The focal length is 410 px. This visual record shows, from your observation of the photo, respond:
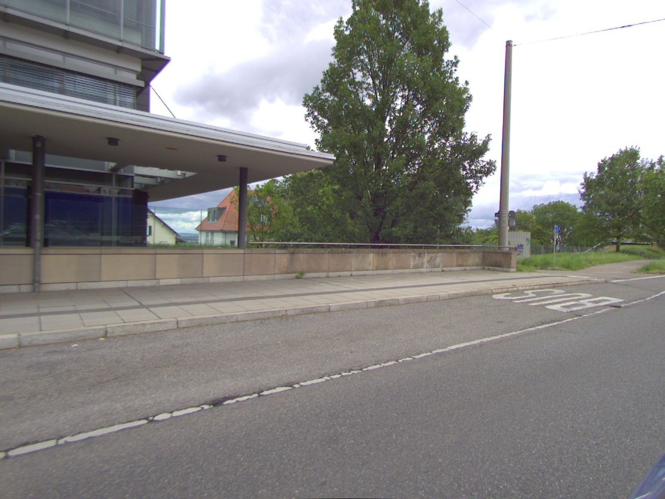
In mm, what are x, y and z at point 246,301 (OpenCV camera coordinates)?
(-1725, 1003, 8421)

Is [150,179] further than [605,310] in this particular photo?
Yes

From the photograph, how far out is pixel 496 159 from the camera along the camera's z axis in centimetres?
2069

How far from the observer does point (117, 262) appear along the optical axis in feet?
32.7

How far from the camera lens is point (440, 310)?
894cm

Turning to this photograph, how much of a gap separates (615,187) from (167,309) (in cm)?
5616

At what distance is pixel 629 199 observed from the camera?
47943 mm

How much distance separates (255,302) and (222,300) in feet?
2.43

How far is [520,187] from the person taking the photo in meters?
20.7

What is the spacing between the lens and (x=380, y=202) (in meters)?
22.1

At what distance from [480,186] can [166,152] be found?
15669 millimetres

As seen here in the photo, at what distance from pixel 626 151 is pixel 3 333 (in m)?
61.6

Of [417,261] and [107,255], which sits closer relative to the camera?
[107,255]

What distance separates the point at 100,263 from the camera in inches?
384

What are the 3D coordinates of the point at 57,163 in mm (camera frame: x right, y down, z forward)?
(-8174, -2466, 12564)

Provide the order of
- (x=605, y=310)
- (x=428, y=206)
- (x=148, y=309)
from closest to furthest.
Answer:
(x=148, y=309) → (x=605, y=310) → (x=428, y=206)

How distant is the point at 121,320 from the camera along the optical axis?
6478 millimetres

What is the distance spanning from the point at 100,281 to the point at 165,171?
19.8 ft

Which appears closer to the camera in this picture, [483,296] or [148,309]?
[148,309]

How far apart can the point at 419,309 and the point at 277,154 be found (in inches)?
191

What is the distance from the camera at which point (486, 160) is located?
20443 mm

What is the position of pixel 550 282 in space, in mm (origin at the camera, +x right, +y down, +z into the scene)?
(7415, 1071, 13801)

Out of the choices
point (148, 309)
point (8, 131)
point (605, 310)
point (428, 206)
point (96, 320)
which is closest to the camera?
point (96, 320)
